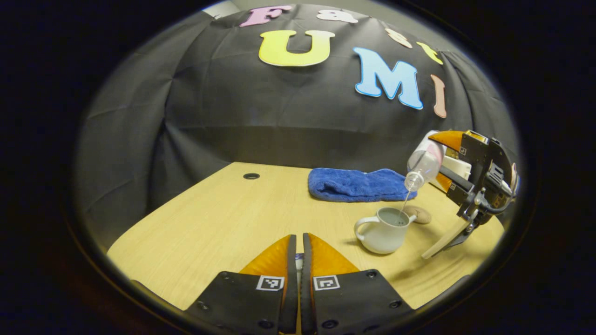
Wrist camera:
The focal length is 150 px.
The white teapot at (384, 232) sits 18.5 cm from the camera.
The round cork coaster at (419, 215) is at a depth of 28.5 cm.
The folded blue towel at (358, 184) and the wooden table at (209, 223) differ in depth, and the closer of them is the wooden table.
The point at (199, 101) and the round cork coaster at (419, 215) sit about 91.0 cm from each other.
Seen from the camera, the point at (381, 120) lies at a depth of 54.9 cm.
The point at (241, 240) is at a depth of 21.5 cm.
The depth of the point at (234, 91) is 48.3 cm.
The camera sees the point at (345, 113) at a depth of 54.8 cm.
